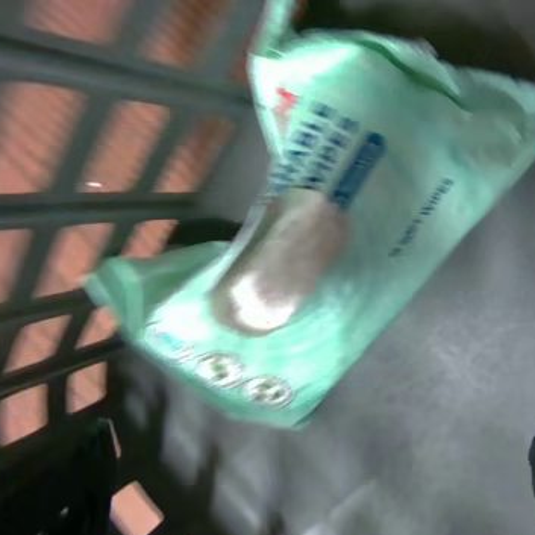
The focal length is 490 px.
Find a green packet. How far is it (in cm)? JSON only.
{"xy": [408, 135], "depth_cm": 10.6}
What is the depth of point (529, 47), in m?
0.113
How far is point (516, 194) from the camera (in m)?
0.122
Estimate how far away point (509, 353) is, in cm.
13.1
